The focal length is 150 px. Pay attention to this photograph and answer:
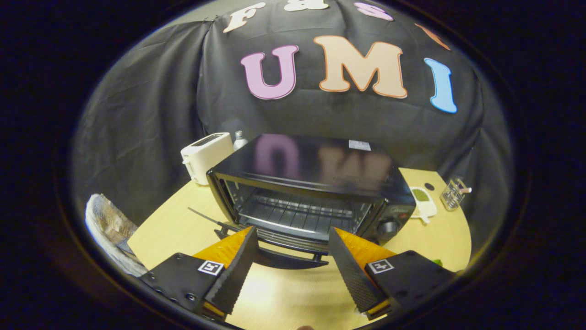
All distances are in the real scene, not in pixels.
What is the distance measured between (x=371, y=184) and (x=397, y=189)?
4.0 centimetres

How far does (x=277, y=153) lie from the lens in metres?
0.27

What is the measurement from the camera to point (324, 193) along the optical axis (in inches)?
6.91

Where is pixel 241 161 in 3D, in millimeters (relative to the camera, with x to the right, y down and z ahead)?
(-94, -19, 247)

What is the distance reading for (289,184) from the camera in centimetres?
18.8

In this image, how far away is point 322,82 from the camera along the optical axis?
1.588ft

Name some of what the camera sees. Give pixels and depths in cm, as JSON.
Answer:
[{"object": "pale wooden table", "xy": [182, 220], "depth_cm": 33.5}]

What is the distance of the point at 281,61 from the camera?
1.511 feet

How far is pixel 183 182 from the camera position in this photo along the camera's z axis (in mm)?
650

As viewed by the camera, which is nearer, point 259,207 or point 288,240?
point 288,240

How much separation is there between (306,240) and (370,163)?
0.699 ft

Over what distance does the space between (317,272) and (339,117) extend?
0.60 m

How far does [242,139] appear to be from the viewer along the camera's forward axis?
484 mm

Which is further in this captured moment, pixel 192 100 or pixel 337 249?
pixel 192 100

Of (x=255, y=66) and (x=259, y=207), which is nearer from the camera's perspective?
(x=259, y=207)

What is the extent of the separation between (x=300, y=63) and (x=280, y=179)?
56.9cm

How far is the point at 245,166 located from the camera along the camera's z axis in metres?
0.23

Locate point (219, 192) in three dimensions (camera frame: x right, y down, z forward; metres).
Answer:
(-0.136, 0.044, 0.241)
